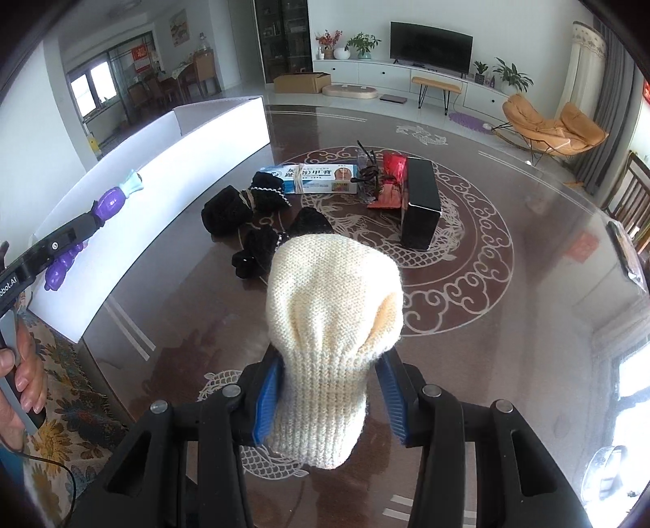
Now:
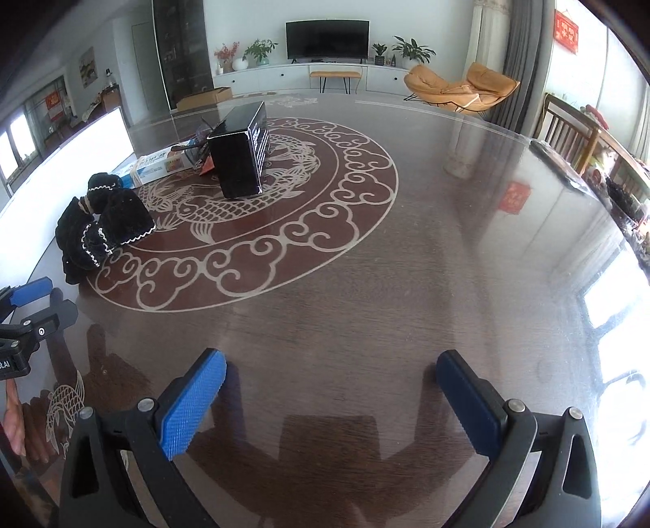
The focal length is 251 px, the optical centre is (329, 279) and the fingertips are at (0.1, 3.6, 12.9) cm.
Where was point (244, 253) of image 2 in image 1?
[421, 300]
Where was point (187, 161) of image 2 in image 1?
[354, 188]
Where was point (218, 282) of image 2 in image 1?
[405, 318]
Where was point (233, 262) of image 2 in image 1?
[414, 305]
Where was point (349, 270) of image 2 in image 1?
[482, 330]
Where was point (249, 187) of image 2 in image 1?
[422, 242]
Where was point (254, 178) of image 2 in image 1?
[429, 239]
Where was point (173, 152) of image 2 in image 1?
[341, 176]
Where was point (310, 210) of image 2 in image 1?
[461, 276]
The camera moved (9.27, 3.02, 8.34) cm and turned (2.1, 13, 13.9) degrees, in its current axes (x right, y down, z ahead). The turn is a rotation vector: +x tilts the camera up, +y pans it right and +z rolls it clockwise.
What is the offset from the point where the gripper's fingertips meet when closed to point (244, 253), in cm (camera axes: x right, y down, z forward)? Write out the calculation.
In image 1: (421, 300)
Lens distortion: too large to triangulate
Depth ≈ 15.4 cm
Right of the camera ≈ -5.5 cm
Down from the camera ≈ -1.7 cm
Offset = (right, down, depth) − fingertips = (-5.5, -1.7, 15.4) − (0.1, 3.6, 12.9) = (-5.6, -5.3, 2.5) cm
Between the fingers? no
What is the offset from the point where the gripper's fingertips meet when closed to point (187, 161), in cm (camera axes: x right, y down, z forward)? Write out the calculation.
In image 1: (354, 188)
Lens distortion: too large to triangulate
Depth ≈ 22.3 cm
Right of the camera ≈ -15.8 cm
Down from the camera ≈ -13.2 cm
Offset = (right, down, depth) − fingertips = (-15.8, -13.2, 22.3) − (0.1, 3.6, 12.9) = (-15.9, -16.8, 9.4) cm
Between the fingers? no
